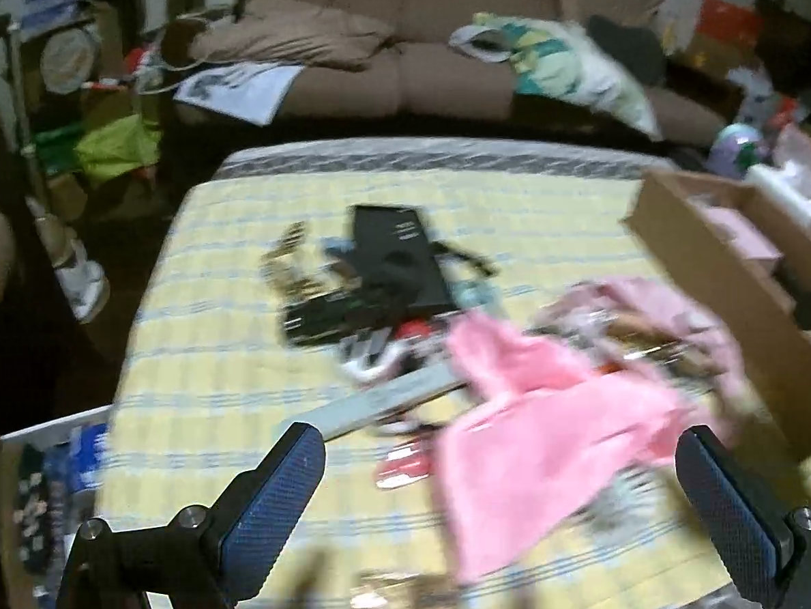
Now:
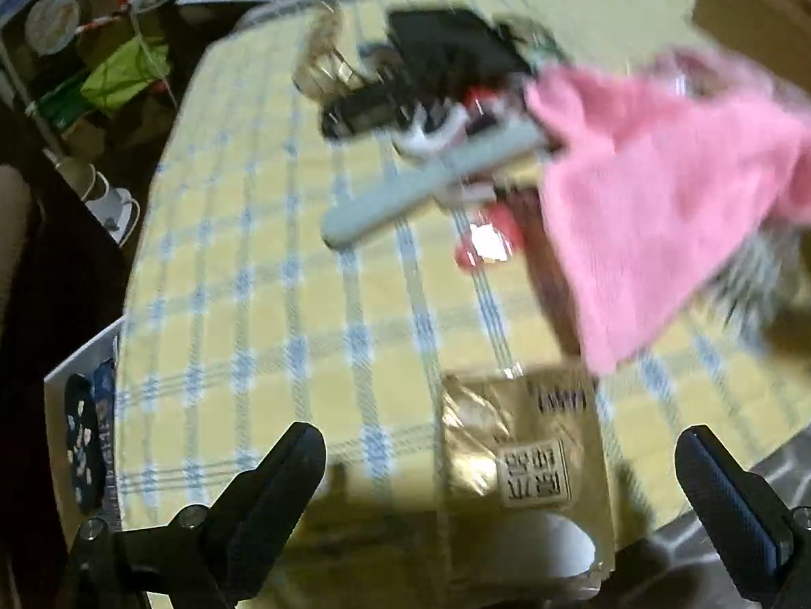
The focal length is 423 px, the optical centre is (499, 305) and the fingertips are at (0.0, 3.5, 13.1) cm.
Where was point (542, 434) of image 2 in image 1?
out of view
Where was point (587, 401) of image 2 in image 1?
[453, 604]
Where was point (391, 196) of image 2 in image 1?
[330, 418]
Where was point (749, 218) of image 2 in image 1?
[599, 480]
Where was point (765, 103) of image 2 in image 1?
[632, 383]
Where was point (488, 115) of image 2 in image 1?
[417, 352]
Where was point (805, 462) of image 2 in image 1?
out of view
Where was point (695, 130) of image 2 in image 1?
[565, 411]
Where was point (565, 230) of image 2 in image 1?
[455, 478]
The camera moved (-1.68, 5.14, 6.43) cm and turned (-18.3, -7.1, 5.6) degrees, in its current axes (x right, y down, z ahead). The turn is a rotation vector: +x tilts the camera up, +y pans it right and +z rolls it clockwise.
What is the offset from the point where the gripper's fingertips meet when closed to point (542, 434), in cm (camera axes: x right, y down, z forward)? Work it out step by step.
Match in image 1: out of view, so can't triangulate
Estimated depth ≈ 13.0 cm
Right of the camera ≈ 1.4 cm
Down from the camera ≈ 4.1 cm
Offset = (right, down, depth) - fingertips = (1.4, 4.1, 13.0) - (0.0, 3.5, 13.1) = (1.4, 0.6, -0.1) cm
Between the fingers? yes
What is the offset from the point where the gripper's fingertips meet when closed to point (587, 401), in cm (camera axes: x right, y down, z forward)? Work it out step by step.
Match in image 1: (453, 604)
Lens distortion: too large to triangulate
Estimated depth ≈ 13.9 cm
Right of the camera ≈ 3.0 cm
Down from the camera ≈ 3.3 cm
Offset = (right, down, depth) - fingertips = (3.0, 3.3, 13.9) - (0.0, 3.5, 13.1) = (3.0, -0.2, 0.8) cm
Between the fingers? maybe
